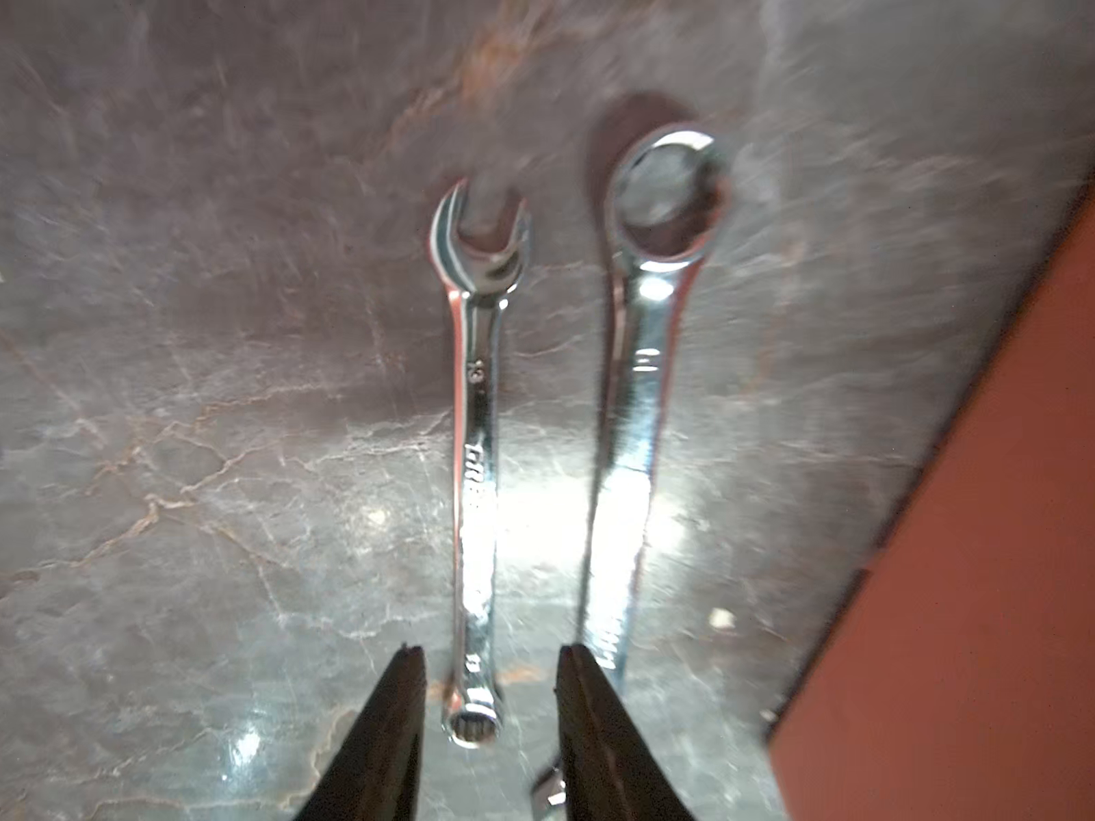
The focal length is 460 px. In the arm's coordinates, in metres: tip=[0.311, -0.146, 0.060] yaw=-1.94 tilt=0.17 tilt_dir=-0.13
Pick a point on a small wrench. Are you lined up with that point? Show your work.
Small wrench: pixel (478, 455)
Going straight down, the gripper lands at: (498, 531)
Offset right in the image ≈ -0.006 m
Offset up in the image ≈ 0.023 m
Image right, in the arm's axes = (cos(yaw), sin(yaw)) = (cos(-1.94), sin(-1.94)) = (-0.361, -0.933)
Image up, in the arm's axes = (-sin(yaw), cos(yaw)) = (0.933, -0.361)
Move = offset right × image right + offset up × image up = -0.006 × (-0.361, -0.933) + 0.023 × (0.933, -0.361) = (0.024, -0.003) m
New position = tip + move = (0.311, -0.146) + (0.024, -0.003) = (0.335, -0.149) m
Length of the move = √(0.024² + (-0.003)²) = 0.024 m
Lined up (within 0.02 m)? 0.024 ≥ 0.02, so no
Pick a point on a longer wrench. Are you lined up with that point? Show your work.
Longer wrench: pixel (628, 426)
Going straight down, the gripper lands at: (498, 531)
Offset right in the image ≈ 0.037 m
Offset up in the image ≈ 0.032 m
Image right, in the arm's axes = (cos(yaw), sin(yaw)) = (cos(-1.94), sin(-1.94)) = (-0.361, -0.933)
Image up, in the arm's axes = (-sin(yaw), cos(yaw)) = (0.933, -0.361)
Move = offset right × image right + offset up × image up = 0.037 × (-0.361, -0.933) + 0.032 × (0.933, -0.361) = (0.016, -0.046) m
New position = tip + move = (0.311, -0.146) + (0.016, -0.046) = (0.327, -0.192) m
Length of the move = √(0.016² + (-0.046)²) = 0.049 m
Lined up (within 0.02 m)? 0.049 ≥ 0.02, so no
